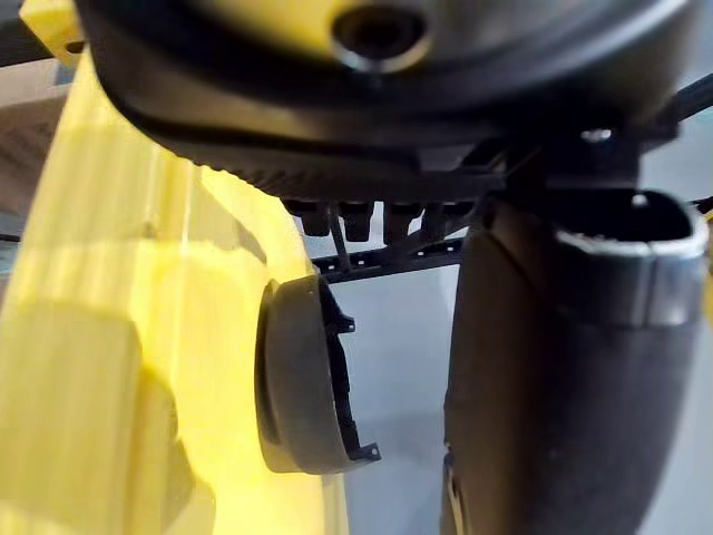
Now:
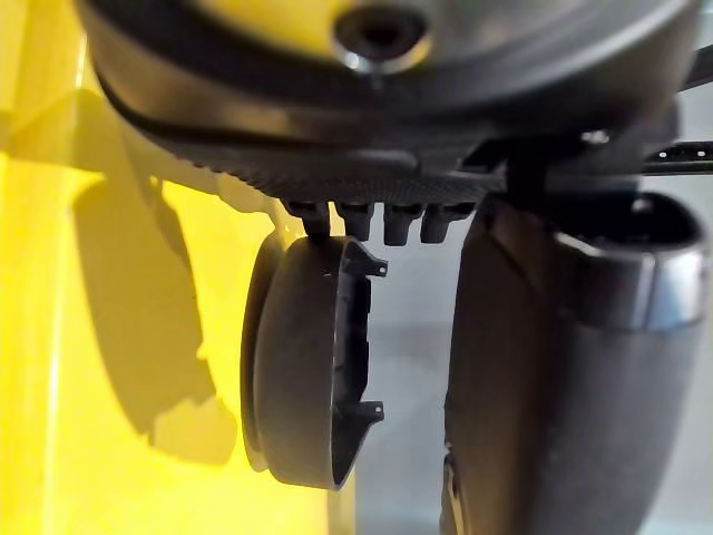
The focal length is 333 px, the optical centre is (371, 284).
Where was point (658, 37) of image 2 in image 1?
on the gripper
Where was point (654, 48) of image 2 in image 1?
on the gripper
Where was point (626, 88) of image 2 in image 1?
on the gripper
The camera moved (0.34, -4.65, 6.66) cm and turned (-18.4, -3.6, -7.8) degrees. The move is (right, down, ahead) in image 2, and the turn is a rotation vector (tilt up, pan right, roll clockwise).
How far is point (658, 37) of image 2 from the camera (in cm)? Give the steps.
Same point in image 1: it moves with the camera, so can't triangulate
Estimated depth: about 4.0 cm
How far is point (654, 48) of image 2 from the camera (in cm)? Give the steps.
Same point in image 1: it moves with the camera, so can't triangulate
Estimated depth: about 4.1 cm
